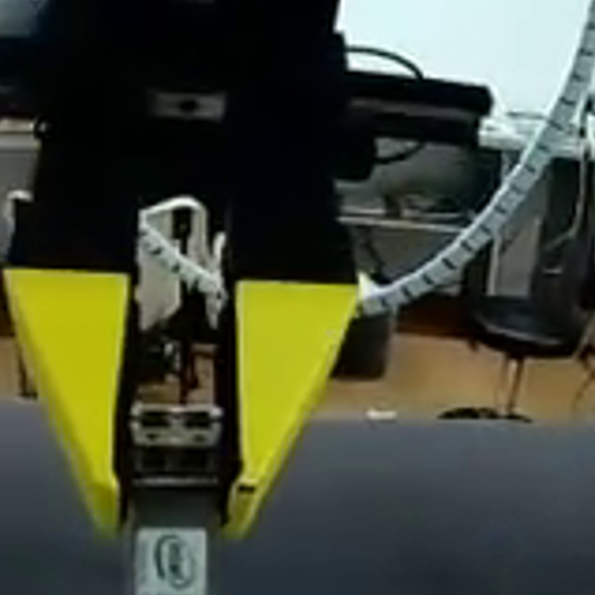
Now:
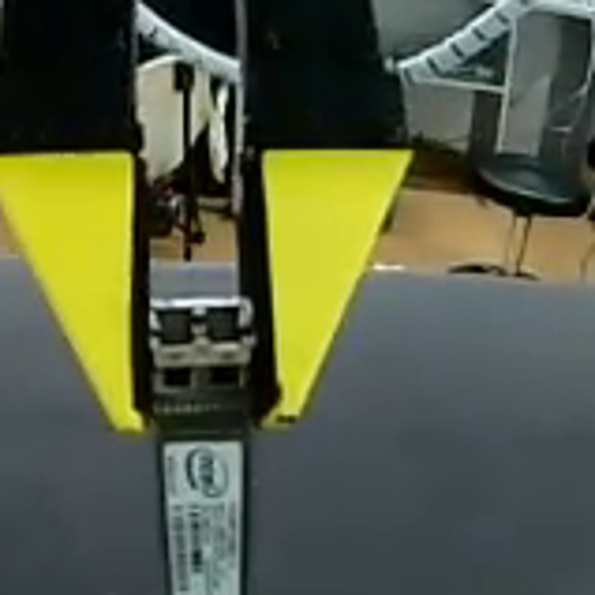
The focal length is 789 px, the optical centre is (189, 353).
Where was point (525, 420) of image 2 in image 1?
[520, 557]
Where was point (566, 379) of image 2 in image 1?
[560, 516]
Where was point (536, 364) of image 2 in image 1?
[530, 503]
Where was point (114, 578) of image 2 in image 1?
out of view
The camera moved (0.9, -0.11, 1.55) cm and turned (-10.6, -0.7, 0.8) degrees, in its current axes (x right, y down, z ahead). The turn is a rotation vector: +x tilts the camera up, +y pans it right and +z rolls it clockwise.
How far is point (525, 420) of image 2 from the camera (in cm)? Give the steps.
Match in image 1: (520, 557)
Lens distortion: too large to triangulate
Estimated depth: about 44.1 cm
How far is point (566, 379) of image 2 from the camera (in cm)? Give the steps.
Match in image 1: (560, 516)
Lens distortion: too large to triangulate
Estimated depth: about 47.3 cm
